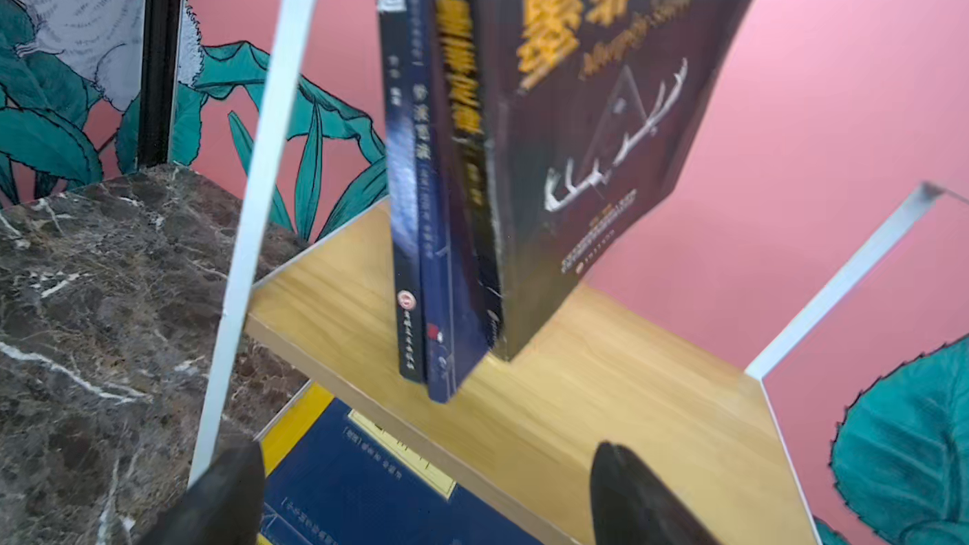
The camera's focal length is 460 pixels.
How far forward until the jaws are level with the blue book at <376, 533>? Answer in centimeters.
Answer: 11.6 centimeters
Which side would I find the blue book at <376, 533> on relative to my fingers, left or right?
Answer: left
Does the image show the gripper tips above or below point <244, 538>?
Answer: above
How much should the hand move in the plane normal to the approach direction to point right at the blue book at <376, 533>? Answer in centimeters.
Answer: 3.1 centimeters to the left, 22.2 centimeters down
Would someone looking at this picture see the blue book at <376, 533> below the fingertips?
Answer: yes
